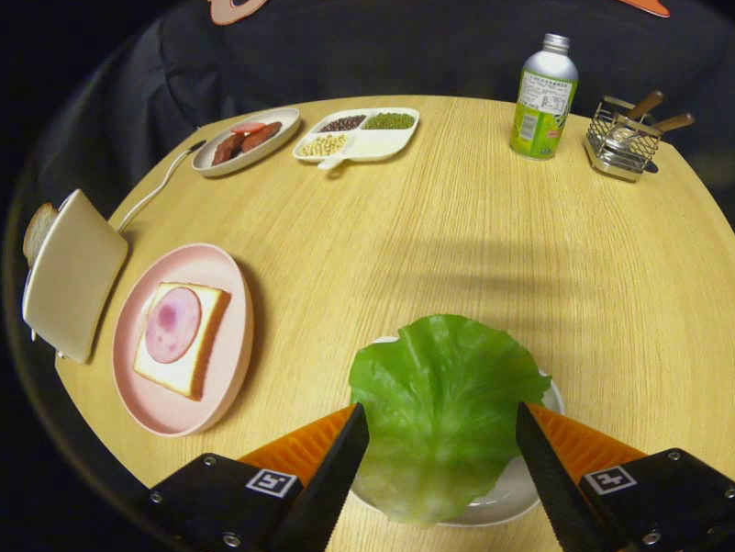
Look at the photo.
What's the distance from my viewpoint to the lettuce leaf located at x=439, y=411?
130 millimeters

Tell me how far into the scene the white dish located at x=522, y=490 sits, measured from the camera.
121 millimeters

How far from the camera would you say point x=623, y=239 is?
213 millimeters

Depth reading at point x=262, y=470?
75 millimeters

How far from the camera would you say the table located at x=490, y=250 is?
238 millimeters

